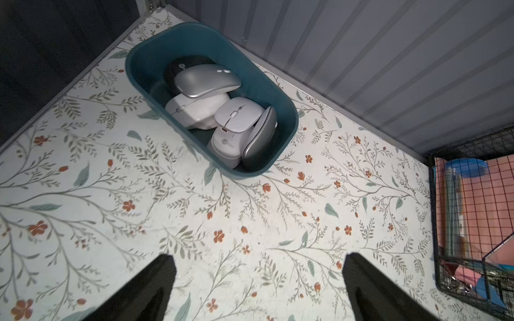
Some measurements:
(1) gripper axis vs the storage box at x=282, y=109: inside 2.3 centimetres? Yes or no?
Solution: no
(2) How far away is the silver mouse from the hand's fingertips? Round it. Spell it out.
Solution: twenty-six centimetres
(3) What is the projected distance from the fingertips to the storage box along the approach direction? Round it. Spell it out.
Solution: twenty-six centimetres
